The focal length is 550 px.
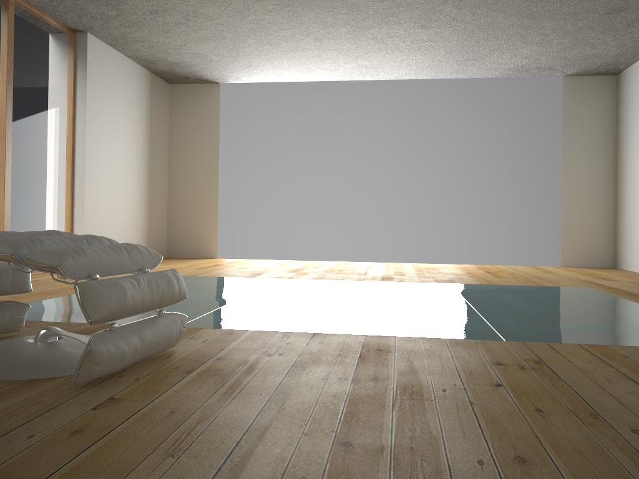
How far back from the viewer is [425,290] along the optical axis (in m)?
4.12

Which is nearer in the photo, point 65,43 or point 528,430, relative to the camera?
point 528,430

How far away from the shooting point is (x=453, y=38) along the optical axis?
5.76 m

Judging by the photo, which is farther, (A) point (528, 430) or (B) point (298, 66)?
(B) point (298, 66)

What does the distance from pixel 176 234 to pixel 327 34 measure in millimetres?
3634

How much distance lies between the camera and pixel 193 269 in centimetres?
573

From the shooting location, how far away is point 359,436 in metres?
1.24

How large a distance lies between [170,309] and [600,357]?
2095 millimetres

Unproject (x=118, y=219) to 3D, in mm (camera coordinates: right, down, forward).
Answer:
(-2336, -36, 6441)

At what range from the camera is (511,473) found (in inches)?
41.6

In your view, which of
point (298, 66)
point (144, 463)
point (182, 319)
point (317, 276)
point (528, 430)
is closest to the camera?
point (144, 463)

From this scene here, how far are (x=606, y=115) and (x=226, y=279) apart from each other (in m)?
5.32

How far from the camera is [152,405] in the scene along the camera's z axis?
142 cm

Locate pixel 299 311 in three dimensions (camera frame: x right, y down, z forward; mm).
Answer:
(-108, 485, 3027)

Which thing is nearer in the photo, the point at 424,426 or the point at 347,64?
the point at 424,426

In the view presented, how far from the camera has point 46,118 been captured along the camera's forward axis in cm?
532

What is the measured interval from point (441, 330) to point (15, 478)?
6.16ft

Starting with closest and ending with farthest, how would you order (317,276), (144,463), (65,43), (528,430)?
(144,463), (528,430), (317,276), (65,43)

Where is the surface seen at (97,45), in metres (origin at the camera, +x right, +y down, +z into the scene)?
(-2.38, -1.90, 5.92)

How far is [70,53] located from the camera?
5.69 metres

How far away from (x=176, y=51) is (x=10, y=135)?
7.24 feet

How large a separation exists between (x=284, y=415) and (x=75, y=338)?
0.88 metres

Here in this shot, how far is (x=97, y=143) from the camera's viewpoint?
19.6 ft
